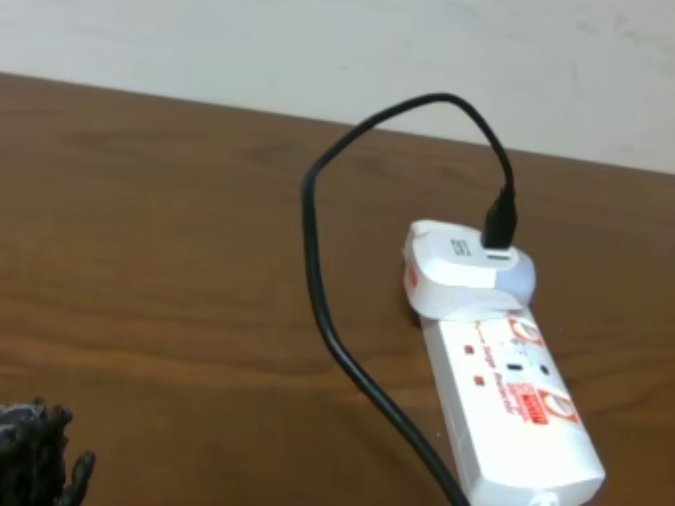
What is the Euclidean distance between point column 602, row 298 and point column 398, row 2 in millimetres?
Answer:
~304 mm
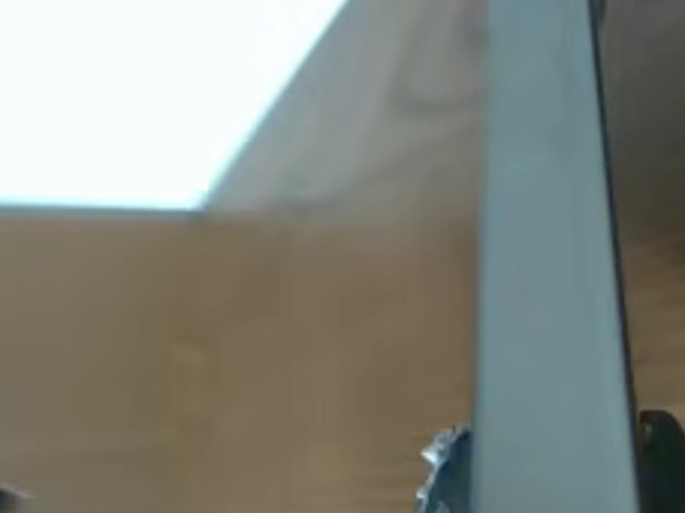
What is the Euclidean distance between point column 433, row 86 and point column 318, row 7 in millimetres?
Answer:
~161 mm
